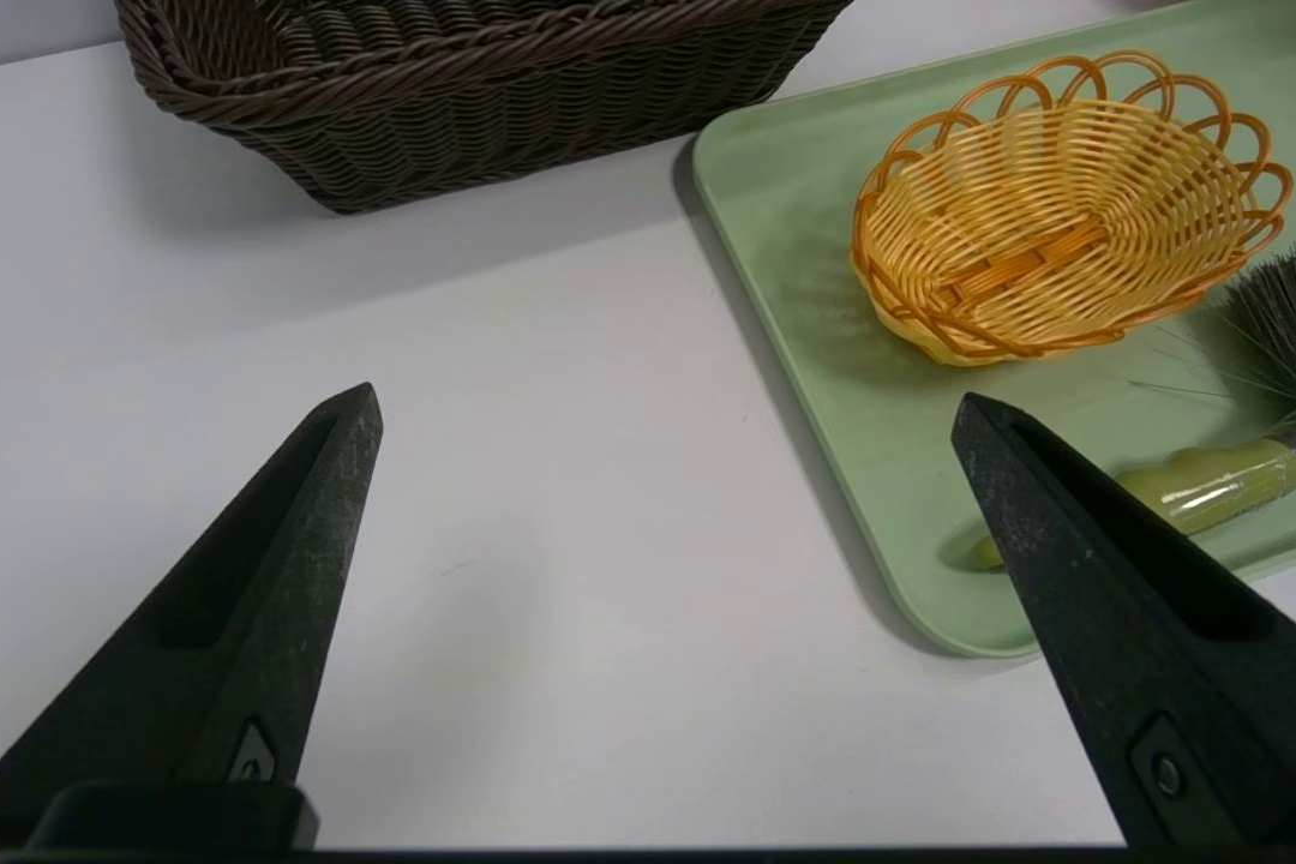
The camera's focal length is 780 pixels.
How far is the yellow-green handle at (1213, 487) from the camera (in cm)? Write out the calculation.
Actual span ≈ 2.6 cm
Edge pixels: (1199, 449), (1226, 520)
Span in the image = sqrt((1226 - 1199)^2 + (520 - 449)^2) = 76 px
Distance from the camera = focal length * actual span / span in the image = 780 * 2.6 / 76 = 26.7 cm
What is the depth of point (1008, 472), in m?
0.106
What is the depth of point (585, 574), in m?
0.287
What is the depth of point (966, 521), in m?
0.293
